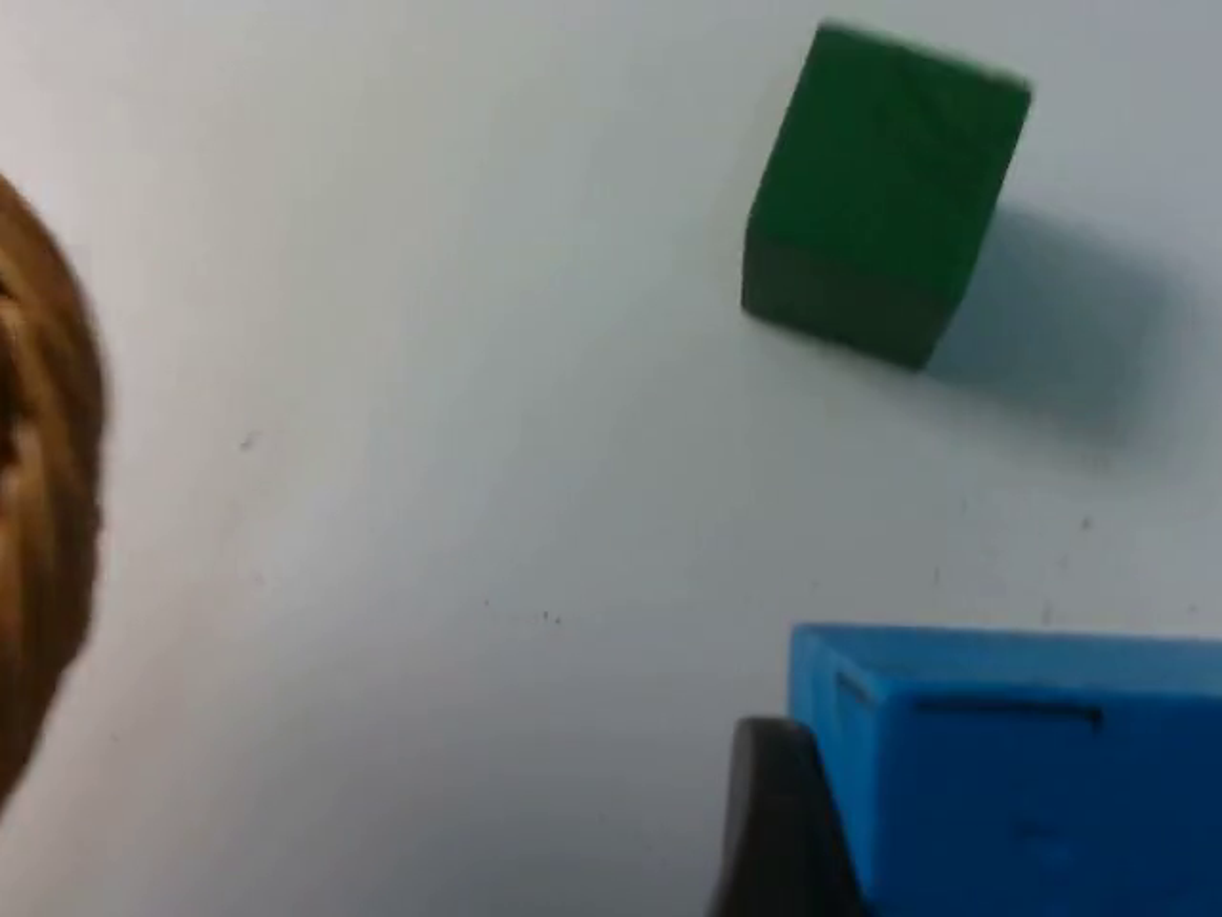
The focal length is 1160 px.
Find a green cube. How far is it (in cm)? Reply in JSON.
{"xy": [883, 188], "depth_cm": 24.7}
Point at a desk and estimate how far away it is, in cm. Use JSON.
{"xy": [442, 344], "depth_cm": 30.5}
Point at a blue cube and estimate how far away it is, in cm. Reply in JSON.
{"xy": [1022, 774], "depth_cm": 9.1}
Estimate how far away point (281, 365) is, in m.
0.31
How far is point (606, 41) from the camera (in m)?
0.31
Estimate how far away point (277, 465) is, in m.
0.30
